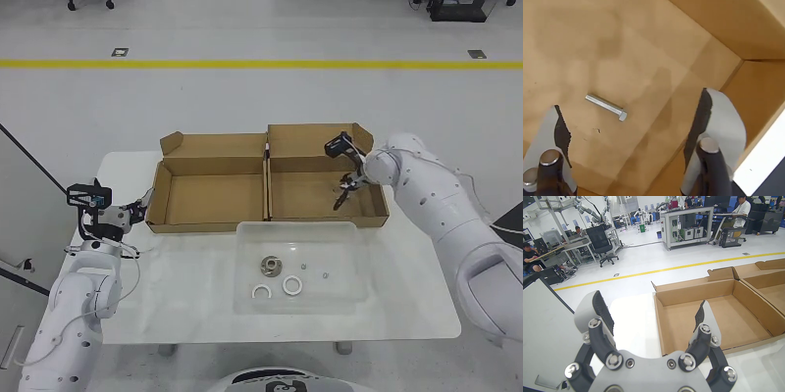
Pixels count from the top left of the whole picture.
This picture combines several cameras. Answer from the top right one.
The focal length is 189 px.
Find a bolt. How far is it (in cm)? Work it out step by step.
Position in the image: (606, 107)
Edge pixels: (588, 94), (626, 117)
Size in the image = √((626 - 588)² + (117 - 94)²) = 44 px
Real size ≈ 4.0 cm
Distance from the camera = focal length · real size / size in the image = 189 · 4.0 / 44 = 17.2 cm
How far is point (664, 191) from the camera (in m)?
0.19
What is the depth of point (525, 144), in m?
0.18
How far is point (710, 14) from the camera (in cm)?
14.2
